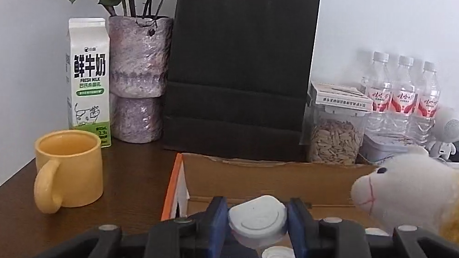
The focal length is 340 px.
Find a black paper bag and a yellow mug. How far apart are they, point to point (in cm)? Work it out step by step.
Black paper bag: at (243, 37), depth ≈ 59.0 cm
Yellow mug: at (62, 163), depth ≈ 37.1 cm
Offset in the image plane ≈ 29.3 cm
Depth offset = 59.0 - 37.1 = 21.9 cm
Total distance = √(offset in the image plane² + depth offset²) = √(29.3² + 21.9²) = 36.6 cm
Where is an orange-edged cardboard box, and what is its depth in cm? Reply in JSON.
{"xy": [200, 178], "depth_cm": 45.7}
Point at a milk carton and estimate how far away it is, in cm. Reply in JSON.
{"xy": [88, 57], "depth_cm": 52.9}
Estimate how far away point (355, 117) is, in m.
0.616
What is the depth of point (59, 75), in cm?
69.6
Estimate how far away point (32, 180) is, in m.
0.435
